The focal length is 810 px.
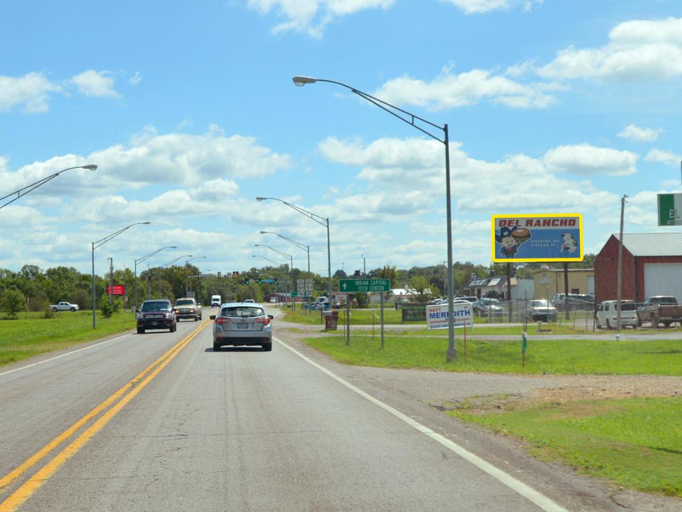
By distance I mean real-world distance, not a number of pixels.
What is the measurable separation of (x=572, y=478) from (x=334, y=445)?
2.74 metres

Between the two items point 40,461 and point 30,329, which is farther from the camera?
point 30,329

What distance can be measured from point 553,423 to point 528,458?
2909mm

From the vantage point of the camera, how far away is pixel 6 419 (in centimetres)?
1180

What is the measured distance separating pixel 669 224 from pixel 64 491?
28.9 m

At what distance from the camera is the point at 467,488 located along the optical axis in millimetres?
7070

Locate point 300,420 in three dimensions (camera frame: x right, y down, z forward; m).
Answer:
(-0.56, 2.26, 11.20)

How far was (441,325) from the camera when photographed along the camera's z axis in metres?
25.3

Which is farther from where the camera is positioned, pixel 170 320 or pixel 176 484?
pixel 170 320

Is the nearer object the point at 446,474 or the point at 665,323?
the point at 446,474

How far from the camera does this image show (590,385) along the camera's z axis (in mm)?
16500

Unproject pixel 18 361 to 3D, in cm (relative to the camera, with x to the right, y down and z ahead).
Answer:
(-1079, 351, 2714)

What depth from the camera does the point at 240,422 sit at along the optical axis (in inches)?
434

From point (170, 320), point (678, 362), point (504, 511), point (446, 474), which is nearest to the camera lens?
point (504, 511)

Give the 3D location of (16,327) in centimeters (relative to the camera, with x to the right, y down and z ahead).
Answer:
(-2934, 641, 7338)

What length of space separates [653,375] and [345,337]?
67.4 ft

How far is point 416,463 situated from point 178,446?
2.79 metres

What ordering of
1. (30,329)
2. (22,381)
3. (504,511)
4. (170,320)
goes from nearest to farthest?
(504,511), (22,381), (170,320), (30,329)

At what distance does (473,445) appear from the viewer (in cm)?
941

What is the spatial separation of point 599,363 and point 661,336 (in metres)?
15.8

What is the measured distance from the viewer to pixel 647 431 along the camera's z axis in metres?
10.4

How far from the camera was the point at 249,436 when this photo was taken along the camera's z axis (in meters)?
9.83

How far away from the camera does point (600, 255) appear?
74.8 meters
